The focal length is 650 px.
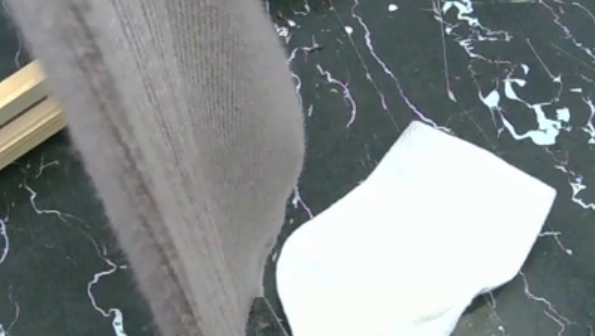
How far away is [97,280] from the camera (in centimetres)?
30.6

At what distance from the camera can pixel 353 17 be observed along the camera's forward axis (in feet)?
1.18

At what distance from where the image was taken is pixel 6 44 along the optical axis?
1.211 feet

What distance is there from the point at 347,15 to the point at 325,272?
0.483 feet

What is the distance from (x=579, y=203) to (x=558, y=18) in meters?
0.10

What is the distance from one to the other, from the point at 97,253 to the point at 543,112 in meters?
0.23

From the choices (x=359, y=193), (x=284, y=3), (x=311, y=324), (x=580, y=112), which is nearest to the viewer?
(x=311, y=324)

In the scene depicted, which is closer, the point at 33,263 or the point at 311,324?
the point at 311,324

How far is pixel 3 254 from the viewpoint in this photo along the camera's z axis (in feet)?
1.03

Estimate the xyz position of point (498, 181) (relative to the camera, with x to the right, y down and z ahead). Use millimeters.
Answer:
(88, 7, 294)

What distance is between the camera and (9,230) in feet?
1.05

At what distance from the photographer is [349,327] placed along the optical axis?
281mm

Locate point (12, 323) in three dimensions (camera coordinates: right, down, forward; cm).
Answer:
(-13.9, 7.5, 29.9)

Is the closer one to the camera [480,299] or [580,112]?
[480,299]

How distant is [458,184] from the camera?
0.973ft

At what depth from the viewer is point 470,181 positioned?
0.30 m

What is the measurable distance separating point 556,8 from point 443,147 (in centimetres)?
11.1
